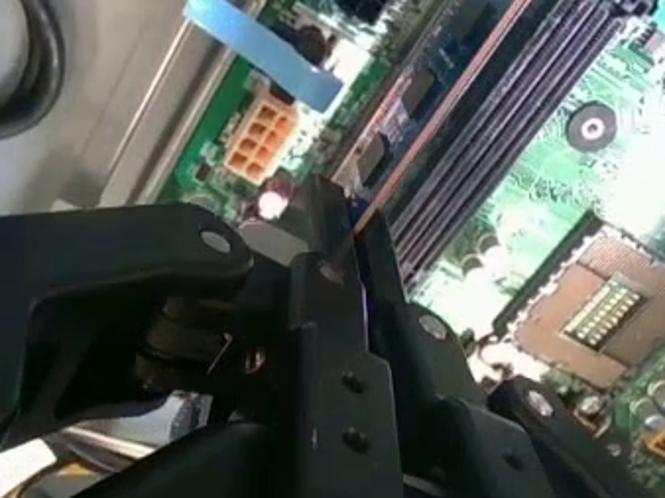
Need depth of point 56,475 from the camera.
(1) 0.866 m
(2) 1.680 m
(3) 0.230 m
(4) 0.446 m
(3)

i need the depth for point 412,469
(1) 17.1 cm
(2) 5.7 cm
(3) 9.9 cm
(3)

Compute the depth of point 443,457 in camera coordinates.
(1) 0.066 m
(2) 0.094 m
(2)

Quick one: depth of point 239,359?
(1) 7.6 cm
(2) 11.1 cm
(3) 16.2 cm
(2)

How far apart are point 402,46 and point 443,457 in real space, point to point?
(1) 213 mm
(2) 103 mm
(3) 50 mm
(2)

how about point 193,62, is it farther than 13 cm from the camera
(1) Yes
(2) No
(1)

